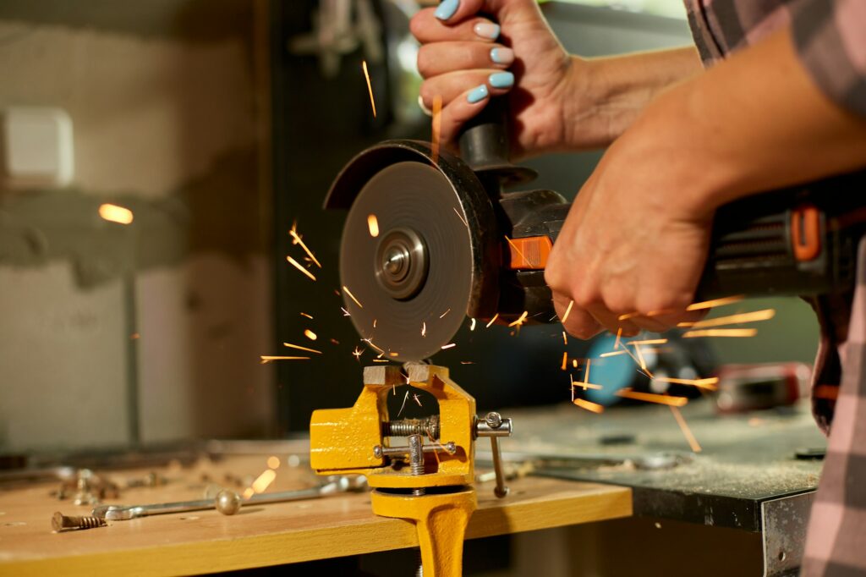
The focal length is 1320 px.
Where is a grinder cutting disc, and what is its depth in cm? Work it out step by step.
Location: (407, 261)
Opposite edges: (405, 360), (408, 161)
Span in the image = sqrt((408 - 405)^2 + (360 - 161)^2) = 199 px
Actual span: about 11.8 cm
Depth = focal length * actual span / span in the image = 1320 * 11.8 / 199 = 78.3 cm
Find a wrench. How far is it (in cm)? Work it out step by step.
Location: (211, 503)
Opposite edges: (92, 513), (364, 485)
Span in the image = sqrt((364 - 92)^2 + (513 - 485)^2) = 273 px
Actual span: about 16.9 cm
Depth = focal length * actual span / span in the image = 1320 * 16.9 / 273 = 81.7 cm
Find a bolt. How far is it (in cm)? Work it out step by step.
Location: (74, 521)
Opposite edges: (51, 521), (106, 524)
Span in the image = sqrt((106 - 51)^2 + (524 - 521)^2) = 55 px
Actual span: about 3.1 cm
Depth = focal length * actual span / span in the image = 1320 * 3.1 / 55 = 74.4 cm
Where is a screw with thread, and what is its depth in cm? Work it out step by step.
Location: (412, 427)
Opposite edges: (382, 429), (438, 426)
Span in the image = sqrt((438 - 382)^2 + (429 - 426)^2) = 56 px
Actual span: about 3.3 cm
Depth = focal length * actual span / span in the image = 1320 * 3.3 / 56 = 77.8 cm
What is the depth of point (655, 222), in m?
0.657
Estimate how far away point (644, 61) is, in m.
0.950
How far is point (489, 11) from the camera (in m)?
0.897
